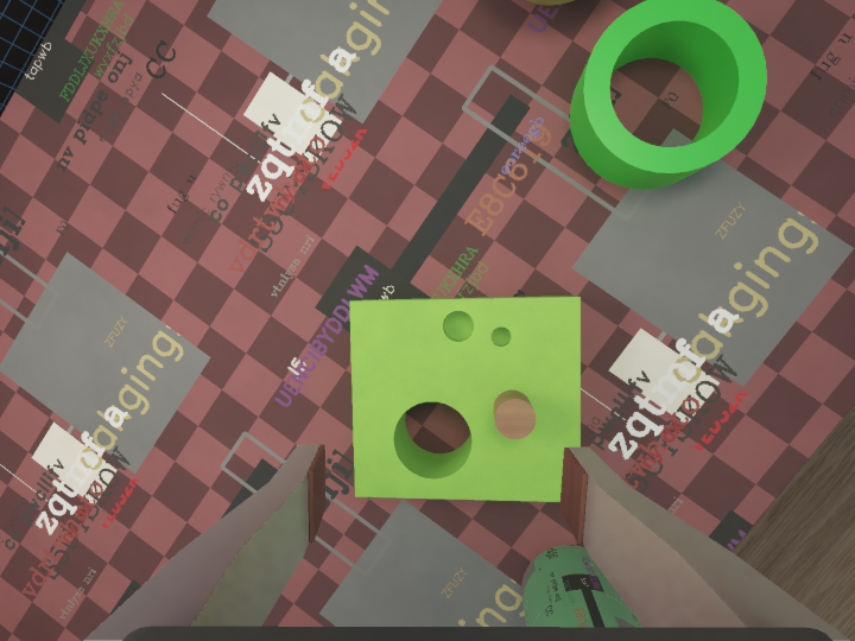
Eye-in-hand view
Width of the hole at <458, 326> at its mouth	2.0 centimeters
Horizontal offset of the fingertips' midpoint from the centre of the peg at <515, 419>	3.7 centimeters
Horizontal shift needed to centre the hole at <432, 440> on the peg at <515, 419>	5.7 centimeters
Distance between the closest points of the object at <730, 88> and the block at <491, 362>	8.8 centimeters
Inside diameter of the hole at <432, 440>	5.2 centimeters
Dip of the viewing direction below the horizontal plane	83°
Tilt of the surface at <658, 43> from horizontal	90°
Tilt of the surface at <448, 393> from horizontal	0°
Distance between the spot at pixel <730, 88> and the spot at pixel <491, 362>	22.8 centimeters
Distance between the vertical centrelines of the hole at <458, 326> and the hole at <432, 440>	7.8 centimeters
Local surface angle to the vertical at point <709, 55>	0°
